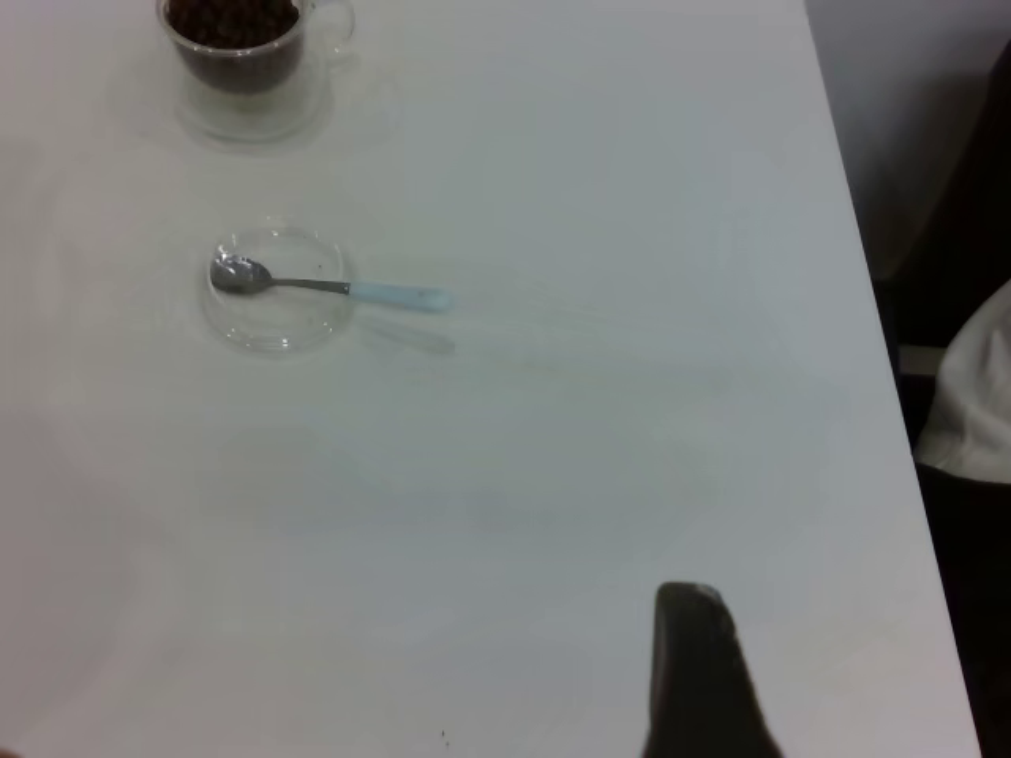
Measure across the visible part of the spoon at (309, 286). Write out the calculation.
Real span ≈ 13.7 cm
Edges: (211, 271), (448, 309)
Span in the image = √((448 − 211)² + (309 − 271)²) = 240 px
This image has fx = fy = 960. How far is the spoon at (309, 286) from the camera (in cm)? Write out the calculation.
Distance = focal length × real span ÷ span in the image = 960 × 13.7 ÷ 240 = 54.8 cm
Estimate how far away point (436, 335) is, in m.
0.548
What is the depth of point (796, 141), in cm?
64.9
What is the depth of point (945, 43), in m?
0.868
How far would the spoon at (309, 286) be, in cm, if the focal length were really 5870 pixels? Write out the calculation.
Distance = focal length × real span ÷ span in the image = 5870 × 13.7 ÷ 240 = 335.1 cm
